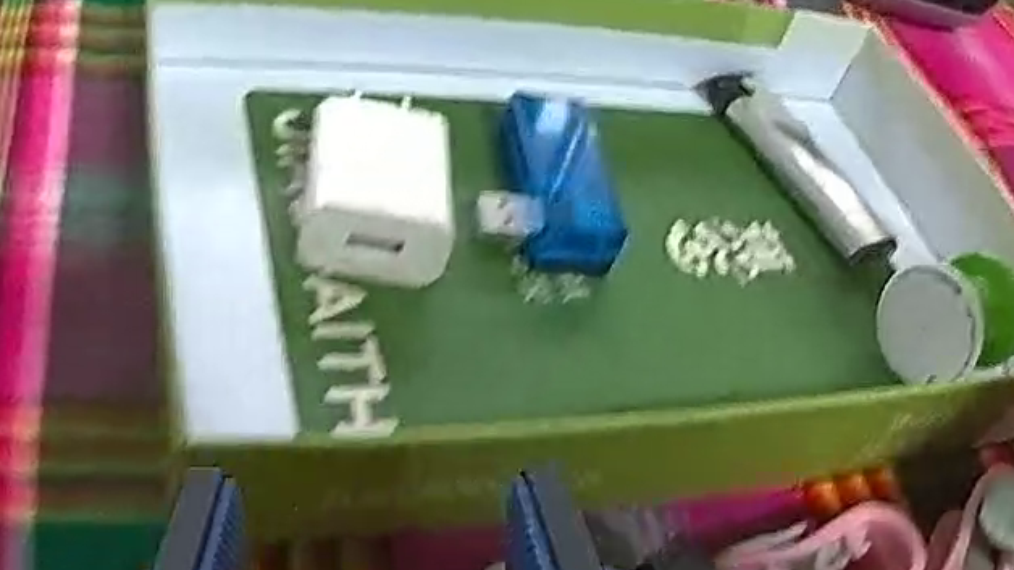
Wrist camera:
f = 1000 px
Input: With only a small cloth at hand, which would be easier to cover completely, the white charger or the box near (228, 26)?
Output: the white charger
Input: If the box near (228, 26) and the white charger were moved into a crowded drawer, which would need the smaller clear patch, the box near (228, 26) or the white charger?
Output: the white charger
